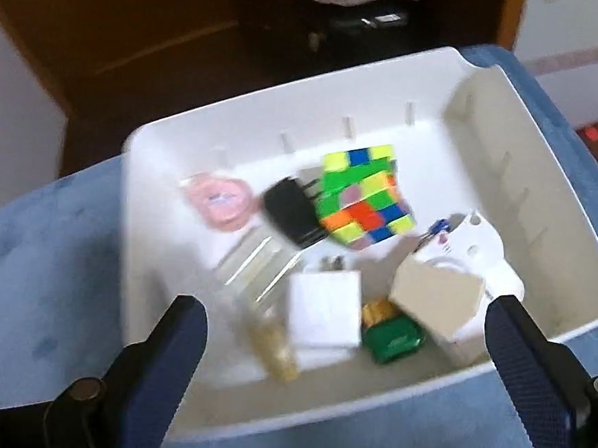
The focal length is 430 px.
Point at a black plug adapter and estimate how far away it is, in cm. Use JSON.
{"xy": [290, 210], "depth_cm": 33.9}
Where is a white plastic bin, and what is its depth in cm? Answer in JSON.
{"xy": [561, 225], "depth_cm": 27.5}
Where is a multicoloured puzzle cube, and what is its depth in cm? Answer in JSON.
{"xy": [365, 197], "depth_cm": 29.1}
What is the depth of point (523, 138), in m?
0.305
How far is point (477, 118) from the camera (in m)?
0.372
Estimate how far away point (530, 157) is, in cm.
30.0
